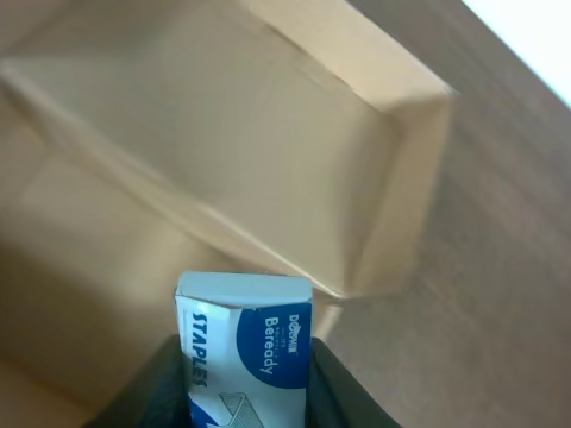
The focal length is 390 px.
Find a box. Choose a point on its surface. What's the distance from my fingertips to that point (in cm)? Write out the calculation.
Where the fingertips would meet: pixel (244, 354), depth ≈ 9.5 cm
Box: pixel (244, 313), depth ≈ 7.7 cm
Ahead = object depth - fingertip depth = 7.7 - 9.5 = -1.8 cm
Right of the fingertips ≈ 0.0 cm
Down from the fingertips ≈ -1.5 cm
Total distance = sqrt(ahead^2 + right^2 + down^2) = sqrt((-1.8)^2 + 0.0^2 + (-1.5)^2) = 2.3 cm
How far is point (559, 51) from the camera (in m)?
0.35
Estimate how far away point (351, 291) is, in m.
0.19
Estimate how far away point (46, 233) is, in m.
0.25
